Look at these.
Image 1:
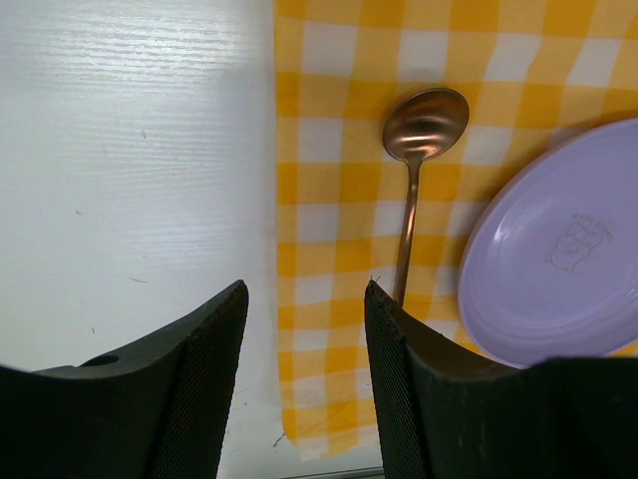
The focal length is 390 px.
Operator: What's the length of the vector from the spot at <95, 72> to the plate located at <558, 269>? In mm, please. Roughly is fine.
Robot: 329mm.
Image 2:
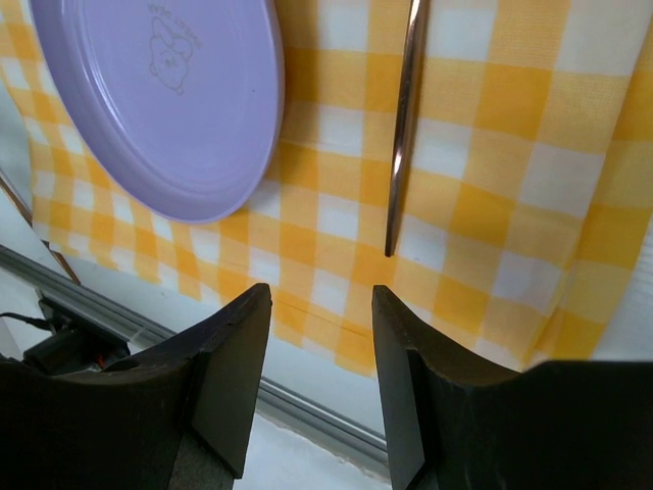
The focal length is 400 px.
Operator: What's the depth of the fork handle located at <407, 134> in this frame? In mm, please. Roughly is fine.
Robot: 184mm.
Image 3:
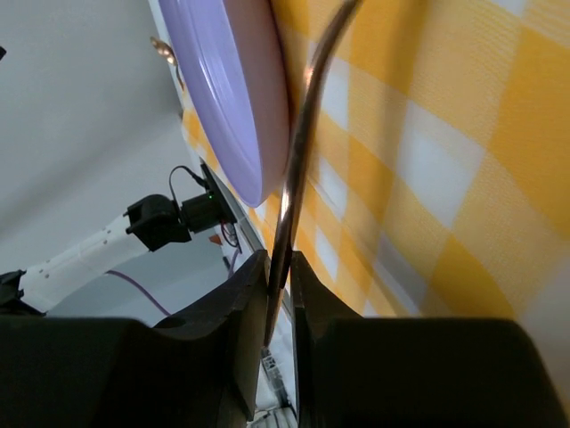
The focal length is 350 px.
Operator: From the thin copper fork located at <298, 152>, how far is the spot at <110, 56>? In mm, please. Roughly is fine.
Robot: 712mm.
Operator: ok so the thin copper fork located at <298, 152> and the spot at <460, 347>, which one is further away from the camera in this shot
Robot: The thin copper fork located at <298, 152>.
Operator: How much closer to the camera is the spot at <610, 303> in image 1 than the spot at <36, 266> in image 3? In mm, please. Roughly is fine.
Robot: 243mm.
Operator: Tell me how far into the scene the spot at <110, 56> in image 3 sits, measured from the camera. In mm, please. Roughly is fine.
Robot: 667mm.
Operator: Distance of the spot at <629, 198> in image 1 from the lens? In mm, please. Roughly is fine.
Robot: 268mm.
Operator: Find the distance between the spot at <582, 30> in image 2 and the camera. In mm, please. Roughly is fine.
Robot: 131mm.
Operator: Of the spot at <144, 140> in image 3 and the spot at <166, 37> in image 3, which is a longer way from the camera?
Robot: The spot at <144, 140> in image 3.
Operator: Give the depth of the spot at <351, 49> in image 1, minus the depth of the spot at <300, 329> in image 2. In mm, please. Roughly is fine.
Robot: -68mm.
